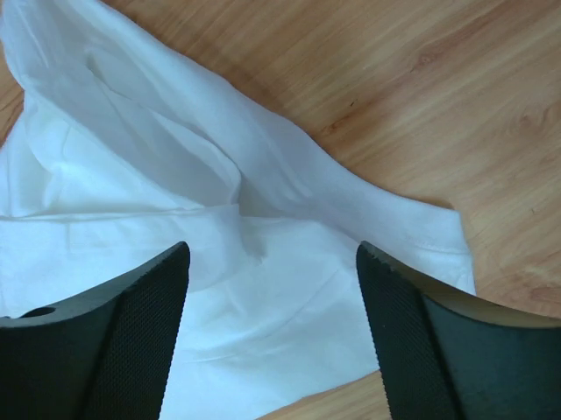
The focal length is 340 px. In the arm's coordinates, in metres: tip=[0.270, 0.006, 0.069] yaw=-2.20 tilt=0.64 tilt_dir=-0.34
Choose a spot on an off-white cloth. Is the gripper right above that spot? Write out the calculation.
Off-white cloth: at (133, 155)
Where the gripper would land: (290, 227)
Error right in the image ≈ -0.088 m
Error up in the image ≈ 0.038 m
Image right, in the arm's axes = (cos(yaw), sin(yaw)) = (cos(-2.20), sin(-2.20)) = (-0.589, -0.808)
Image up, in the arm's axes = (-sin(yaw), cos(yaw)) = (0.808, -0.589)
Move = error right × image right + error up × image up = -0.088 × (-0.589, -0.808) + 0.038 × (0.808, -0.589) = (0.083, 0.049) m
New position = tip + move = (0.270, 0.006) + (0.083, 0.049) = (0.353, 0.055) m
Distance to move = √(0.083² + 0.049²) = 0.096 m
Lined up (within 0.02 m)? 0.096 ≥ 0.02, so no
